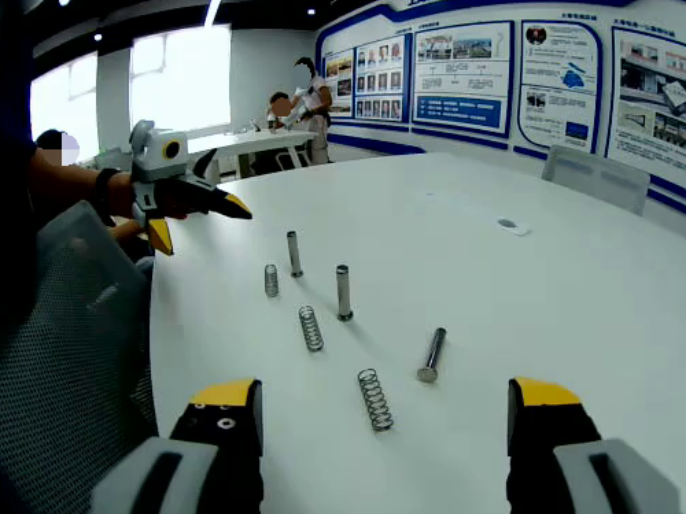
Q: I need the depth offset of the spot at (169, 225) relative to the spot at (305, 472), please. Measure in mm.
A: 398 mm
Q: What's the range from the camera to the spot at (372, 45)? Measure in mm.
A: 2904 mm
Q: Is the spot at (275, 135) further away from the camera than the spot at (539, 277)? Write 1 for yes and 0 for no.
A: 1
Q: distance camera the spot at (279, 267)
Measure in mm.
A: 383 mm
Q: How far away does the spot at (406, 140) sit from the point where this was shot? Measure in mm.
A: 2961 mm
Q: Not the pixel distance, the real one: how far is the spot at (372, 45) from the spot at (279, 267)? Measure in mm.
A: 3669 mm
